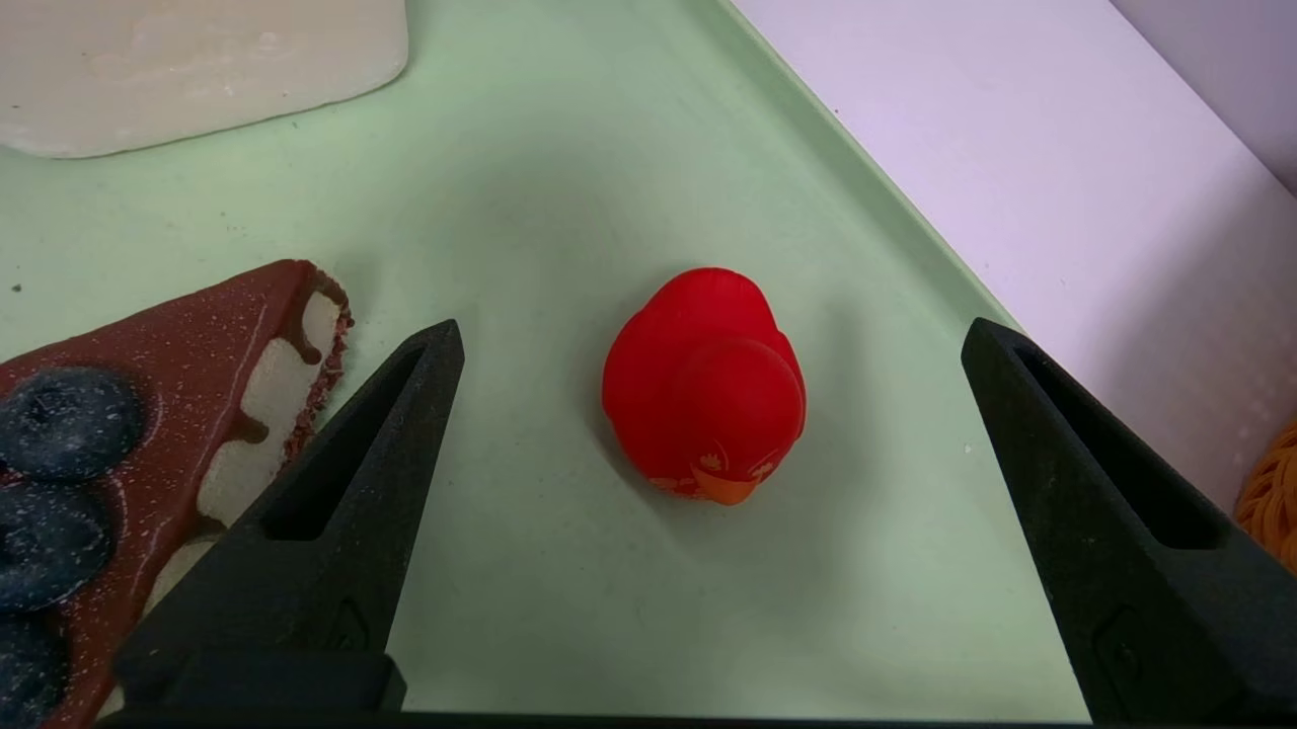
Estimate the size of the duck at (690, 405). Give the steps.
Physical span ≈ 4.5 cm
Edge pixels: (632, 464), (775, 321)
Span in the image = √((775 − 632)² + (464 − 321)²) = 202 px
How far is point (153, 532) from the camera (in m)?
0.089
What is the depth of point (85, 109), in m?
0.127
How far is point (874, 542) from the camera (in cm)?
16.3
